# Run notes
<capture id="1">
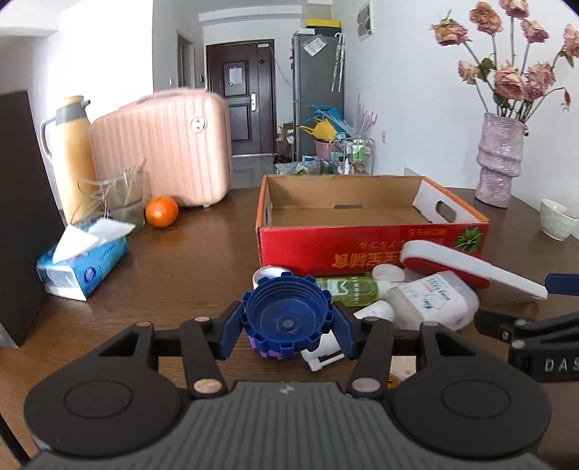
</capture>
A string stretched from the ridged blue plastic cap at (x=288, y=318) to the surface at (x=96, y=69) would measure three hundred twenty-five centimetres.
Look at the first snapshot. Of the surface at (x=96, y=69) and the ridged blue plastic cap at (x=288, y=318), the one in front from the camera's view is the ridged blue plastic cap at (x=288, y=318).
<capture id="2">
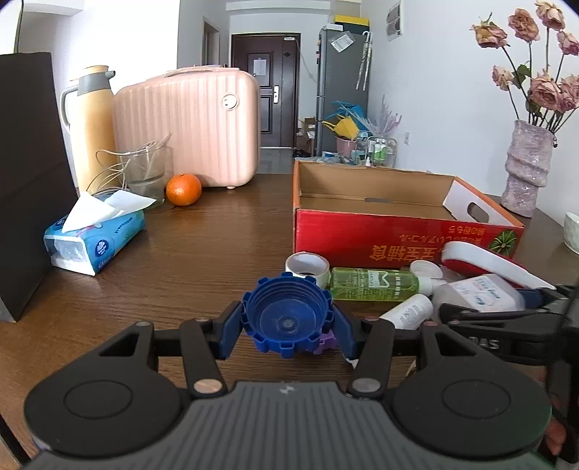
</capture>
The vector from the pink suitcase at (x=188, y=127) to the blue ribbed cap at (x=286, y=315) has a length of forty-three centimetres.
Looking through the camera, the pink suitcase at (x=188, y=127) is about forty-five centimetres away.
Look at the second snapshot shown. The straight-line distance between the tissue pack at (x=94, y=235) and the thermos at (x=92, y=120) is thirty-six centimetres.
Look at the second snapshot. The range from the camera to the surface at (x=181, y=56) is two hundred thirteen centimetres.
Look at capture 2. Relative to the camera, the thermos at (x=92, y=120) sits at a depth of forty-three centimetres.
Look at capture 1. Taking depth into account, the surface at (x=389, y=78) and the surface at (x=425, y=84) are fifty centimetres apart.
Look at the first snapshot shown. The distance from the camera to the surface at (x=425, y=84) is one hundred fifteen centimetres.
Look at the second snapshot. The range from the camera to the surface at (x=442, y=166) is one hundred thirty centimetres.
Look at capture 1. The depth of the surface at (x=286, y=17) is three hundred forty centimetres.
